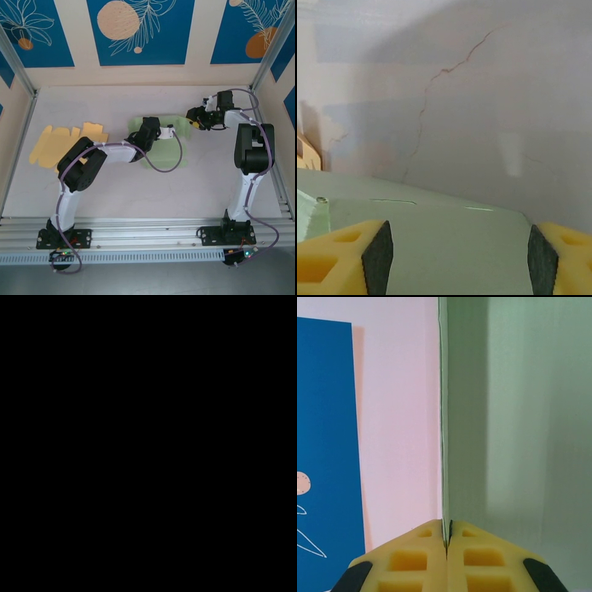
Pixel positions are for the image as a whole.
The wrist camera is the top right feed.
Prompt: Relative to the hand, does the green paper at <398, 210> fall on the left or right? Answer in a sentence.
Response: Horizontally, the green paper at <398, 210> is offset from the gripper to the left.

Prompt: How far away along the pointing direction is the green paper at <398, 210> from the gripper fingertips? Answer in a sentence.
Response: The green paper at <398, 210> lies ahead of the gripper tips, along the gripper axis, by 1.6 in.

